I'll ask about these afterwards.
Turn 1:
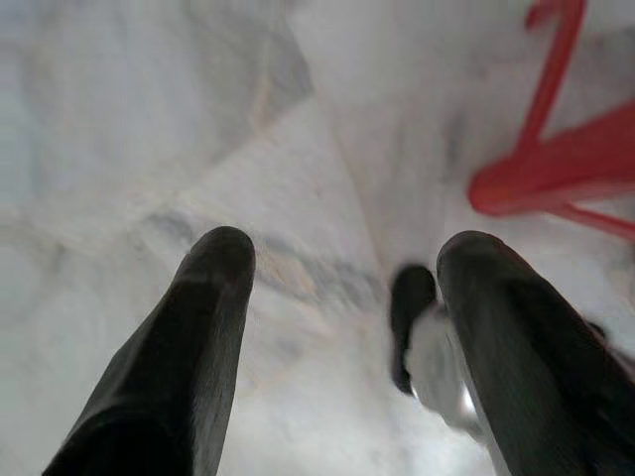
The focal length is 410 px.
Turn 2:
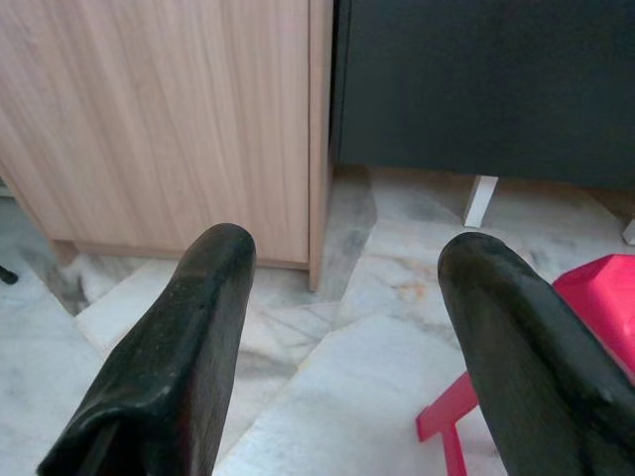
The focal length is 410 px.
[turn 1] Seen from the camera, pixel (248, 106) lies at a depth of 0.640 meters.
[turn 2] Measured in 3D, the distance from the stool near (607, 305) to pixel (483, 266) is 0.285 meters.
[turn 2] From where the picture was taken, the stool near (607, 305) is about 0.299 meters away.
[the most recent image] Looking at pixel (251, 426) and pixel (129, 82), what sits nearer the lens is pixel (129, 82).
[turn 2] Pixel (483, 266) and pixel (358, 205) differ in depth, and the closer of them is pixel (483, 266).
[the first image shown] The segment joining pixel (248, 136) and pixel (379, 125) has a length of 0.209 meters.
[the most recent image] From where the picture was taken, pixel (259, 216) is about 0.717 meters away.
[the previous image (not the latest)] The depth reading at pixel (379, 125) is 0.635 meters.
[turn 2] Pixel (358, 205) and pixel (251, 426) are 0.605 meters apart.
